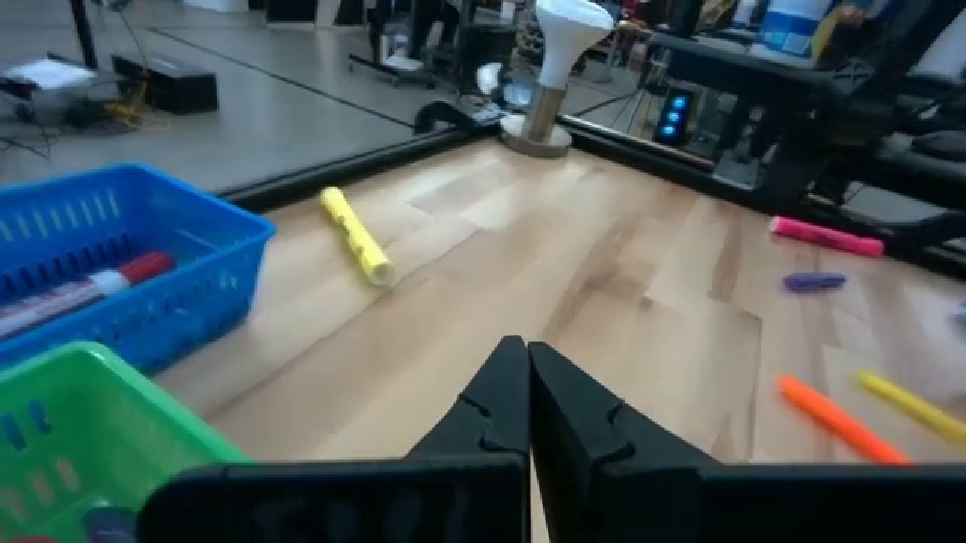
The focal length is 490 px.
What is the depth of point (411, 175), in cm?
49.1
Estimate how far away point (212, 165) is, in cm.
224.5
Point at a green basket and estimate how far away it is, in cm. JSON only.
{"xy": [98, 435], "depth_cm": 16.8}
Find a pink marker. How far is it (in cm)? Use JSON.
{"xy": [787, 227], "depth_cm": 54.3}
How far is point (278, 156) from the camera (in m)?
2.471
